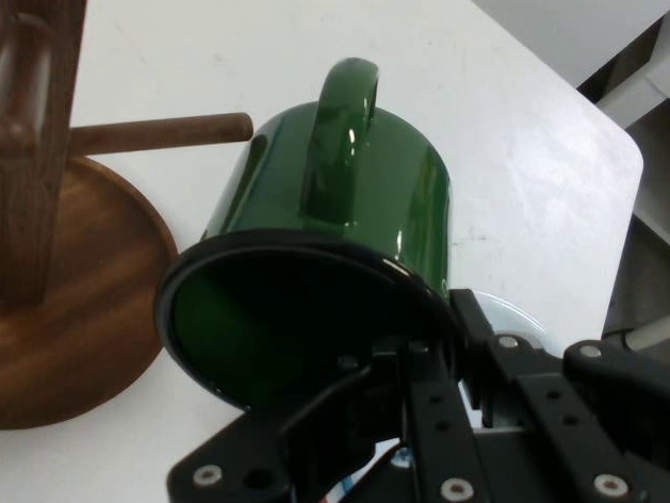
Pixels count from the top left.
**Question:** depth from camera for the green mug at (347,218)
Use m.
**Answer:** approx. 0.154 meters

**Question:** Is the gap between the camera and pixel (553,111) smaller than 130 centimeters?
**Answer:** yes

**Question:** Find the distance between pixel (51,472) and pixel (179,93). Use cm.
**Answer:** approx. 23.4 centimeters

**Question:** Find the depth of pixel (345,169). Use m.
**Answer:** approx. 0.152 meters

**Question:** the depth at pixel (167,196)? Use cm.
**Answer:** approx. 37.6 centimeters

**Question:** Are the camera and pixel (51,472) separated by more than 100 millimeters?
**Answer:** yes

